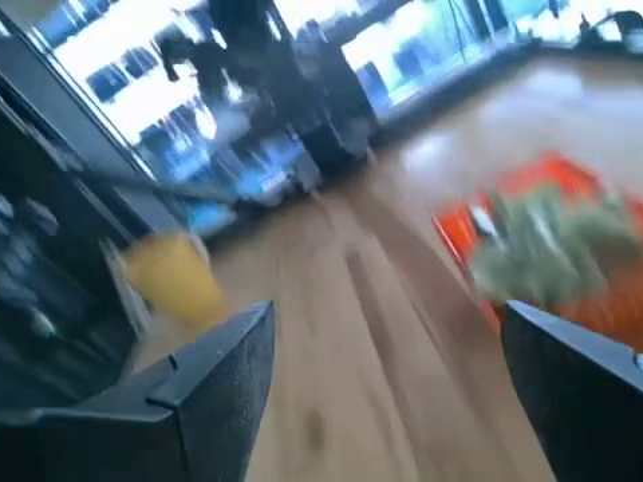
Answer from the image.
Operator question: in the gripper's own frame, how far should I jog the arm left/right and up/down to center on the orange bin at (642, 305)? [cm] The gripper should go 14.2cm to the right and 5.6cm down.
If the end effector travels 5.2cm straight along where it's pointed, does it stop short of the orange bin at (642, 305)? yes
